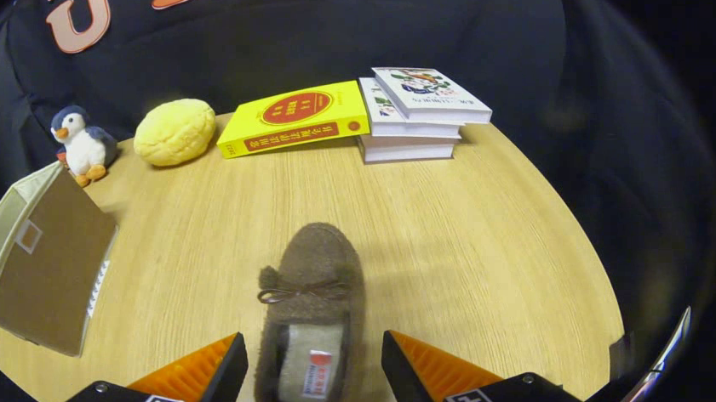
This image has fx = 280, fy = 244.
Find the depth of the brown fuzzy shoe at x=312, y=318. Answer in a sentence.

The z-distance from the camera to the brown fuzzy shoe at x=312, y=318 is 7.3 inches.

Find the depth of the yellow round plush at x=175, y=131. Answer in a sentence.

The z-distance from the camera to the yellow round plush at x=175, y=131 is 15.8 inches.

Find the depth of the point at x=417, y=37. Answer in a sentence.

The z-distance from the camera to the point at x=417, y=37 is 21.8 inches.

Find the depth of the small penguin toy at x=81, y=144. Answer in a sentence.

The z-distance from the camera to the small penguin toy at x=81, y=144 is 15.1 inches.

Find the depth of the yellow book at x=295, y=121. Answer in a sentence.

The z-distance from the camera to the yellow book at x=295, y=121 is 17.3 inches.

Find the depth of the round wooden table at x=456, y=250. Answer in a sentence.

The z-distance from the camera to the round wooden table at x=456, y=250 is 12.2 inches.

